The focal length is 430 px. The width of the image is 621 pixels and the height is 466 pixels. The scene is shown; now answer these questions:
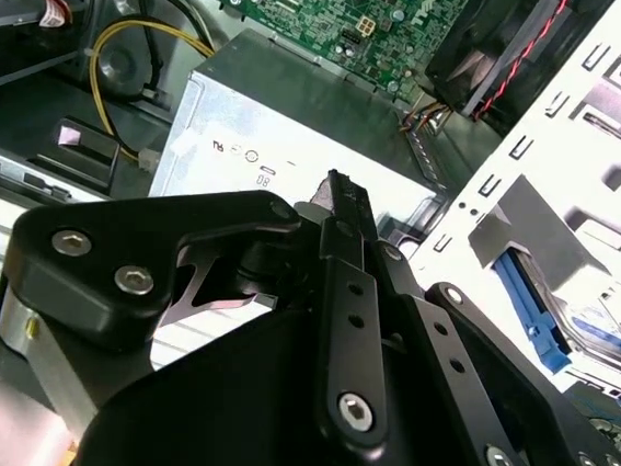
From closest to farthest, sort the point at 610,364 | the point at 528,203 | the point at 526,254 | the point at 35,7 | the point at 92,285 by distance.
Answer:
the point at 92,285
the point at 35,7
the point at 610,364
the point at 528,203
the point at 526,254

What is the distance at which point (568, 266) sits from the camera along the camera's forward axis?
26.9cm

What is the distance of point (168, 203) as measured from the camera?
0.097 meters

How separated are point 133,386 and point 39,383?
0.028 metres

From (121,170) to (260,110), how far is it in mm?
113

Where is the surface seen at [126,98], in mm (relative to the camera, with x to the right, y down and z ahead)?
(-150, -110, 349)

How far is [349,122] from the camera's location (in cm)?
24.8

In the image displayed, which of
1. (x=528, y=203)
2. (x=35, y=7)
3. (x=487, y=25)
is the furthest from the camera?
(x=528, y=203)

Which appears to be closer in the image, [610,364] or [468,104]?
[468,104]

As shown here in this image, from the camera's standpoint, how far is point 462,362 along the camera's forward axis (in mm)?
85

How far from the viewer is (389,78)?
32.8 centimetres

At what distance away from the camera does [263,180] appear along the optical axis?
0.222m

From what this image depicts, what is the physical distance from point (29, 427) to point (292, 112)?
15.28 inches

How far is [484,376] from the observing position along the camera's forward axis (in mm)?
101

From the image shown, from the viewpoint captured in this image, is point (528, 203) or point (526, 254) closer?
point (528, 203)

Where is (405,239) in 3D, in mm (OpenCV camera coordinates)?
(49, 3, 225)

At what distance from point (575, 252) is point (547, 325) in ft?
0.204

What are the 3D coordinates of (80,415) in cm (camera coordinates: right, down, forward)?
(-3.6, 2.8, 6.7)

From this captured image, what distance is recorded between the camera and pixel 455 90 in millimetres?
238

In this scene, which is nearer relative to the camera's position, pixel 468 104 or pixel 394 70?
pixel 468 104

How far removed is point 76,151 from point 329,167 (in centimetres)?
13.0

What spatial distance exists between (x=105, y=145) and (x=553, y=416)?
0.219 metres

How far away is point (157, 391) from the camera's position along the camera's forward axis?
62mm
